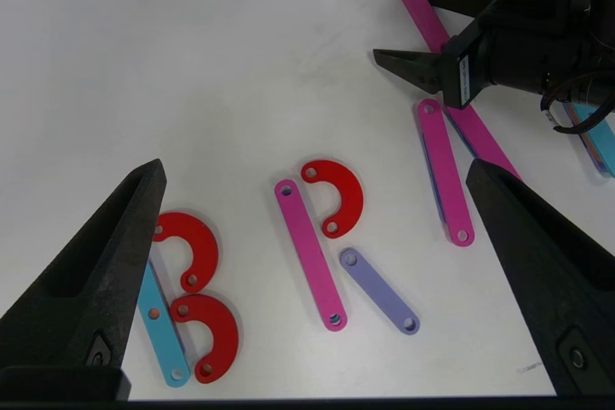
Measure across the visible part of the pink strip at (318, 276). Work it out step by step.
Actual size ≈ 13.1 cm
Endpoints: (282, 180), (339, 330)
Apparent size = √((339 − 282)² + (330 − 180)²) = 160 px
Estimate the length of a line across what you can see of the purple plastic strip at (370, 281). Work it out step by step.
Actual size ≈ 9.1 cm
Endpoints: (342, 251), (416, 332)
Apparent size = √((416 − 342)² + (332 − 251)²) = 110 px
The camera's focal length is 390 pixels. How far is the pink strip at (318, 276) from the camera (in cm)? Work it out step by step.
Distance from the camera = focal length × actual size ÷ apparent size = 390 × 13.1 ÷ 160 = 31.9 cm
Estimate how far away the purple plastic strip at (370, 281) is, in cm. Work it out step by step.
Distance from the camera = focal length × actual size ÷ apparent size = 390 × 9.1 ÷ 110 = 32.3 cm
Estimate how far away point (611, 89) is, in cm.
23.5
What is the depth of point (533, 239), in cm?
8.9
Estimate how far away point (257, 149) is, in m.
0.345
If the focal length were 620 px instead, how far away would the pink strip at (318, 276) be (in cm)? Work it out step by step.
Distance from the camera = focal length × actual size ÷ apparent size = 620 × 13.1 ÷ 160 = 50.8 cm
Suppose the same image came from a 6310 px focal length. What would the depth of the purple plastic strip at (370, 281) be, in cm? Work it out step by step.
Distance from the camera = focal length × actual size ÷ apparent size = 6310 × 9.1 ÷ 110 = 522.0 cm
